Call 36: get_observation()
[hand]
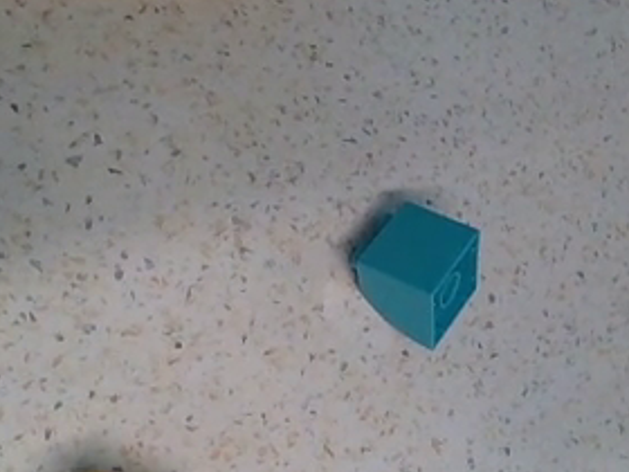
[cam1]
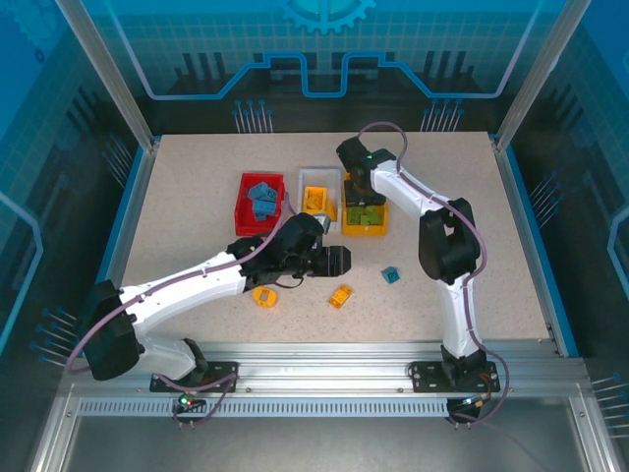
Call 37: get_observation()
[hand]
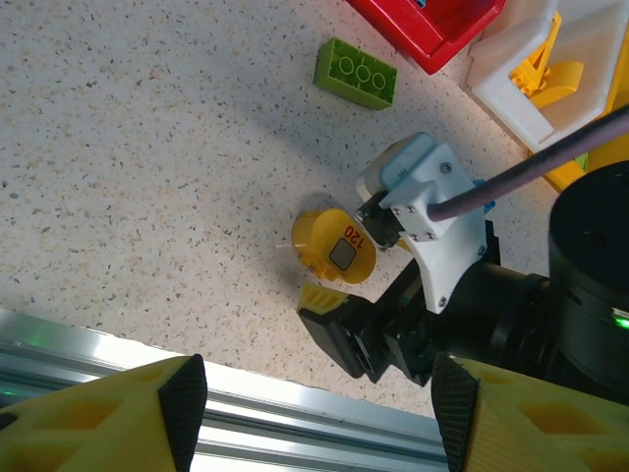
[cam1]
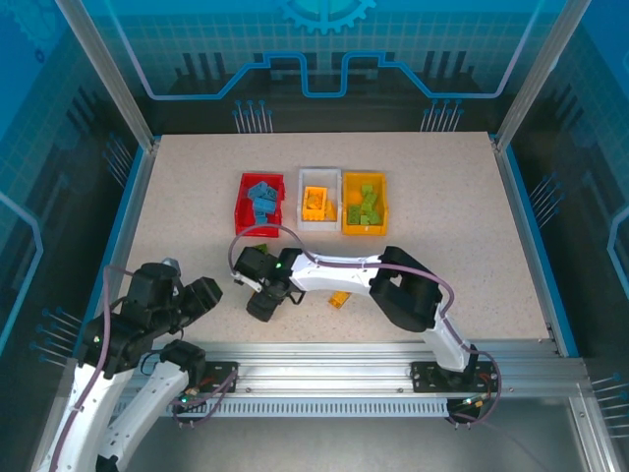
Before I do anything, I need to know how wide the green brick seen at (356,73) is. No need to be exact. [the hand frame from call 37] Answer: 4 cm
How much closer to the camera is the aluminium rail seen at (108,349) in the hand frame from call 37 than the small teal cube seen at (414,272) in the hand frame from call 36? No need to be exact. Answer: 5 cm
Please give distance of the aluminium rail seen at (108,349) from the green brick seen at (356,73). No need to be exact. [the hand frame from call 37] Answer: 26 cm
